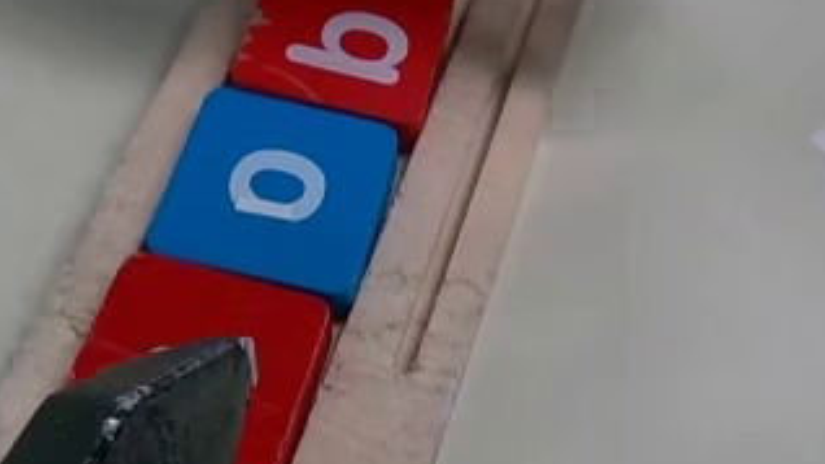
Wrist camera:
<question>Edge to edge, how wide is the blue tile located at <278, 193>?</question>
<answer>Approx. 3.2 cm</answer>
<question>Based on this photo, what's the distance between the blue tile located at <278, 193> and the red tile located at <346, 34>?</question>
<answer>Approx. 3.1 cm</answer>
